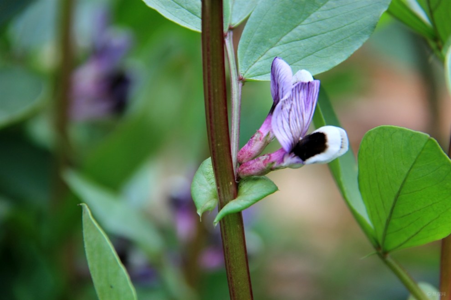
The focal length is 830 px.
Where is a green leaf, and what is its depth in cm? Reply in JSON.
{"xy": [344, 170], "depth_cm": 23.6}
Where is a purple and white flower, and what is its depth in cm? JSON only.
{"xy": [291, 127], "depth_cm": 19.0}
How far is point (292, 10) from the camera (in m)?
0.21
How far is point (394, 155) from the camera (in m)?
0.20
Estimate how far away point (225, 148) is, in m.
0.18
